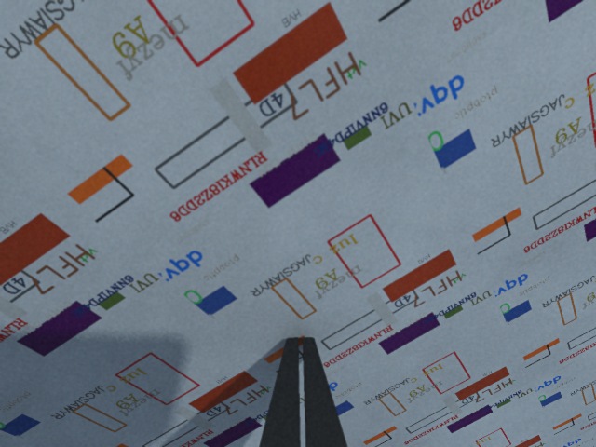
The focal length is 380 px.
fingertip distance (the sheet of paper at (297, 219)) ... 0.038 m
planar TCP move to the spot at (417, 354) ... Right by 0.035 m / down by 0.013 m
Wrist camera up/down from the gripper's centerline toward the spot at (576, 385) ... Down
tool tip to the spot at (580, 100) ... 0.084 m
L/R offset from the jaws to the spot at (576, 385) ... Right by 0.105 m
